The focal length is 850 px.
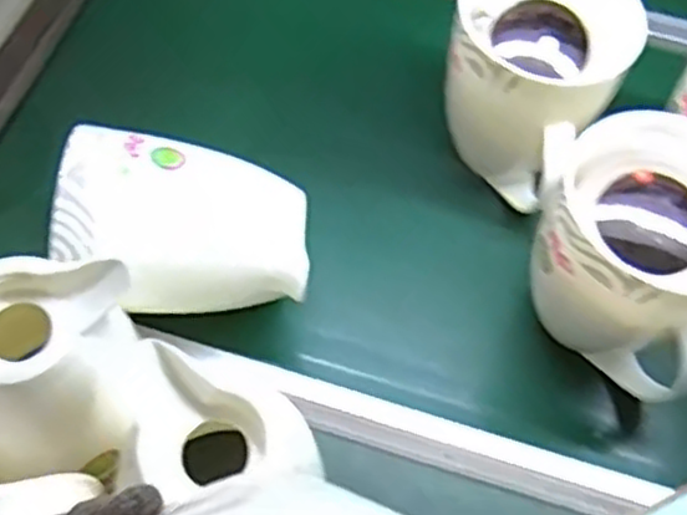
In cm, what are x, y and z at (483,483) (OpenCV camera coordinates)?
(11.2, 18.1, 69.3)

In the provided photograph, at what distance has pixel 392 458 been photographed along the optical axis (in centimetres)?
69.7

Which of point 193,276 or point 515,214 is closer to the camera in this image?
point 193,276

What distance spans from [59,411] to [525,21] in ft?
1.639

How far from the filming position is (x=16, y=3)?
91.2 centimetres

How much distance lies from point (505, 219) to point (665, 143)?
20.1 cm

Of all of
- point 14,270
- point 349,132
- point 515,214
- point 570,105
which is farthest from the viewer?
point 349,132

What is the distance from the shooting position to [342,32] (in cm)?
101.7

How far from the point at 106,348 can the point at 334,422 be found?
0.242m

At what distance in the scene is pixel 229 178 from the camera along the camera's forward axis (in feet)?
2.204

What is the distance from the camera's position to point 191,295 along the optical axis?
26.41 inches

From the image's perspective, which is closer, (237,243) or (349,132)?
(237,243)

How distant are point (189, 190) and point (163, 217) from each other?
0.030 metres

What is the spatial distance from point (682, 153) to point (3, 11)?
70.4cm

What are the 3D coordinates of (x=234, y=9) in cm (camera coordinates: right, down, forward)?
(-13.4, -30.5, 103.1)

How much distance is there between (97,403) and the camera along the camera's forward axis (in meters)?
0.522

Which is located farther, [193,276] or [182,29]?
[182,29]

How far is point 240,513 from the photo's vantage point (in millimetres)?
291

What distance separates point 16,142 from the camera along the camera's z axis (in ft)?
2.766

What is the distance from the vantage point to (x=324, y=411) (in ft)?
2.340

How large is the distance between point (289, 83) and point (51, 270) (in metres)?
0.518

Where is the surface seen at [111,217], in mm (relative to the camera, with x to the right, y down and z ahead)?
(-176, -31, 639)

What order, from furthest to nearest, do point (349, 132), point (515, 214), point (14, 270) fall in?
point (349, 132) → point (515, 214) → point (14, 270)
